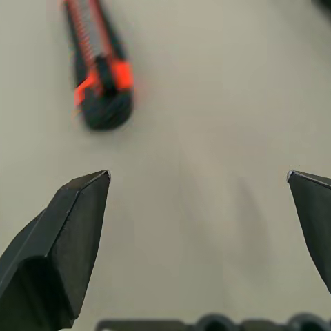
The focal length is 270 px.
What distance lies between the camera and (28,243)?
62mm

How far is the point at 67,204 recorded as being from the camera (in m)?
0.070

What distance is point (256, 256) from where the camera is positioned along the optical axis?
142 millimetres

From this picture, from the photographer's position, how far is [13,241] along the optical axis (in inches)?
2.48

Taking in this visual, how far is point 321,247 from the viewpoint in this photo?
7.8 centimetres

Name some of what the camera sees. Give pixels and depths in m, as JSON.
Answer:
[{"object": "knife", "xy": [98, 69], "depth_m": 0.172}]

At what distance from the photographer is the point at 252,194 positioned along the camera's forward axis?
15.8cm

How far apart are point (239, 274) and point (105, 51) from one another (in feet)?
0.510

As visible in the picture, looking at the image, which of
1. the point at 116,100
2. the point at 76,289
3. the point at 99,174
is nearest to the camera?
the point at 76,289

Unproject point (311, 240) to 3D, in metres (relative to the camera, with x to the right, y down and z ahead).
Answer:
(0.047, 0.024, 0.084)

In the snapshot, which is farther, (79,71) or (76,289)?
(79,71)

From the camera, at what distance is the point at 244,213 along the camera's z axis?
0.154 meters

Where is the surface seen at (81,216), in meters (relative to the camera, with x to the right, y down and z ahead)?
(-0.022, 0.014, 0.074)

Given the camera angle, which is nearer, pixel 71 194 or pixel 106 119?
pixel 71 194

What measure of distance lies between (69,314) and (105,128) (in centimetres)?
12.5

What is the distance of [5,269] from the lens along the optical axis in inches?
2.31

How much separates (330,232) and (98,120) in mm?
138

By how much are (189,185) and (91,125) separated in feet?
0.232
